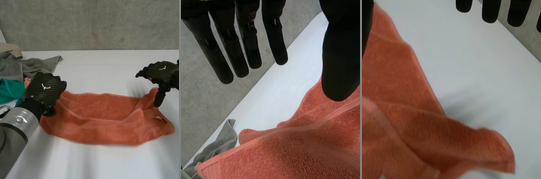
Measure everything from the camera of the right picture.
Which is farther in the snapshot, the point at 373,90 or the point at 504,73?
the point at 504,73

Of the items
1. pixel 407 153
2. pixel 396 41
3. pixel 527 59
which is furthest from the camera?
pixel 527 59

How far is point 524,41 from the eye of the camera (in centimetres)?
65.0

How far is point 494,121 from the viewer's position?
34.6 centimetres

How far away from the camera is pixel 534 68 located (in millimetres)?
572

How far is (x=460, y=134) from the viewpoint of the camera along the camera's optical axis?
0.28 meters

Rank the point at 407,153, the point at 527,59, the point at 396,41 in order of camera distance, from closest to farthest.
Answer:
the point at 407,153 → the point at 396,41 → the point at 527,59

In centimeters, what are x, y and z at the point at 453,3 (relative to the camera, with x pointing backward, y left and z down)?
(-58.9, -0.6, -25.8)

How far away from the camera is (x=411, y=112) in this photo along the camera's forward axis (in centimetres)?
26.1

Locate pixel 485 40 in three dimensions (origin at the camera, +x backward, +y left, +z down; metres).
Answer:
(-0.533, -0.092, -0.134)

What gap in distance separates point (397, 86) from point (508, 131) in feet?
0.67

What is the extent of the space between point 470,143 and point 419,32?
0.25 m

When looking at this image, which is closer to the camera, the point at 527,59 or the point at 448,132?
the point at 448,132

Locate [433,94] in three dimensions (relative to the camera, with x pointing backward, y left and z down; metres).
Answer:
(-0.313, 0.029, 0.008)

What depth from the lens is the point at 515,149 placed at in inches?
12.72

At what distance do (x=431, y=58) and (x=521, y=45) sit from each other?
39.1 centimetres

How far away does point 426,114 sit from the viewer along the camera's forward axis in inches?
10.55

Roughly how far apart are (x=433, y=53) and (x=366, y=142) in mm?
219

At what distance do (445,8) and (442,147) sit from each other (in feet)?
1.37

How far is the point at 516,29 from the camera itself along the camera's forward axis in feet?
2.16

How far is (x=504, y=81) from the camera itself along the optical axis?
44.4 cm

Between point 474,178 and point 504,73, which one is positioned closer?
point 474,178

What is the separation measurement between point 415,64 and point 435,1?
29.0 cm
